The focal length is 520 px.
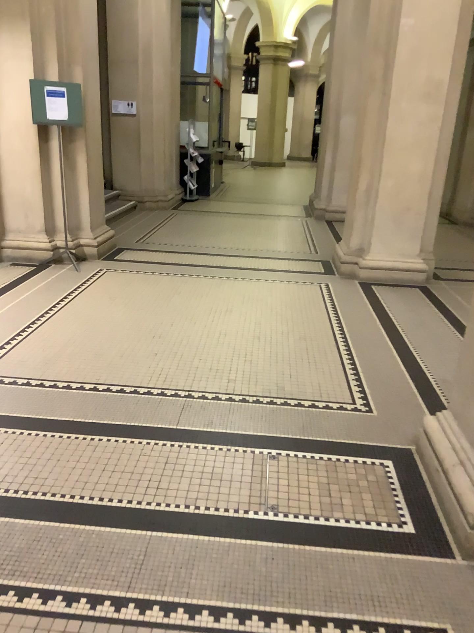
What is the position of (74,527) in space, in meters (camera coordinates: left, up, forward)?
(0.61, -0.82, 1.98)

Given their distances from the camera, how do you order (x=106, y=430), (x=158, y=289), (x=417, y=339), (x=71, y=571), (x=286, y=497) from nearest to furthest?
1. (x=71, y=571)
2. (x=286, y=497)
3. (x=106, y=430)
4. (x=417, y=339)
5. (x=158, y=289)

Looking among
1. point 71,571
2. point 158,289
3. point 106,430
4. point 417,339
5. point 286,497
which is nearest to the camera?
point 71,571

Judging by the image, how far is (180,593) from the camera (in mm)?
1775

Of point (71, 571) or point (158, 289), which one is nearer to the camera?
point (71, 571)

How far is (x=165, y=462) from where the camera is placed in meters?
2.42

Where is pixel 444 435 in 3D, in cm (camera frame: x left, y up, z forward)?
(-94, -57, 237)

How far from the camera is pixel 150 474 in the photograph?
2322mm

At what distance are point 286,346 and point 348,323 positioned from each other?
723mm

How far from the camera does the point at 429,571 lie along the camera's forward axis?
6.10 ft

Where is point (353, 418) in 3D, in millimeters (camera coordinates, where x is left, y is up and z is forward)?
(-646, -597, 2885)

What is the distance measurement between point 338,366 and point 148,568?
200 centimetres

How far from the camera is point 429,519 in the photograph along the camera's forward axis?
212cm

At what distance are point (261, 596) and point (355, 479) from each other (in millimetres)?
749

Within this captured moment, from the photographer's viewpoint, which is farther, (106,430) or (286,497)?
(106,430)

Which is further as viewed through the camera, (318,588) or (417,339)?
(417,339)

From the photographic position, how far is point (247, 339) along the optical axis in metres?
3.85

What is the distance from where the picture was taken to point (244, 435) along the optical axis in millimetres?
2668

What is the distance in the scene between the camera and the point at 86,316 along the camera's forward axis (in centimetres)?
411

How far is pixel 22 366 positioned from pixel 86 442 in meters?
1.00

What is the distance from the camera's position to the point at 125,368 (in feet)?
10.8

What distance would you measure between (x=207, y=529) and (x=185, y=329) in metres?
2.09

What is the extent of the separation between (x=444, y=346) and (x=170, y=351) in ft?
6.66
